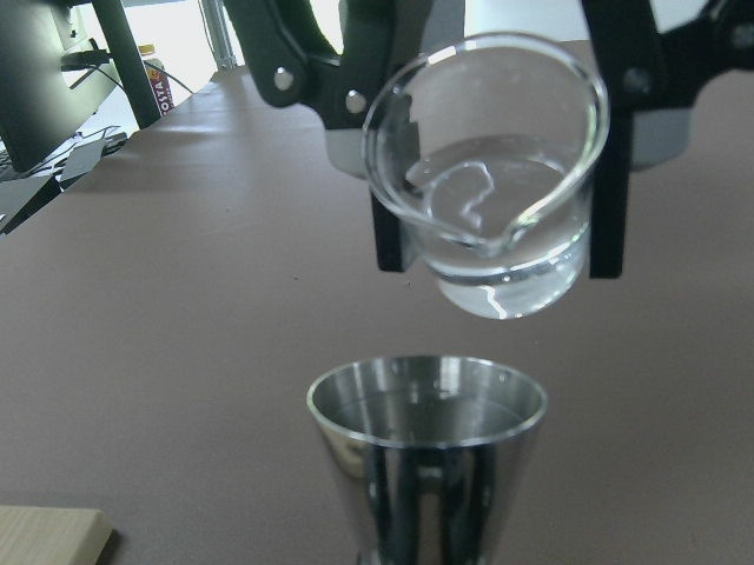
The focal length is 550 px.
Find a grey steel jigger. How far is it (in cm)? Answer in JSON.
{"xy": [451, 426], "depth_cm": 13.2}
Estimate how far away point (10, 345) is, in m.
0.42
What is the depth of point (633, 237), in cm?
45.2
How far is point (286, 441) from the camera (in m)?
0.31
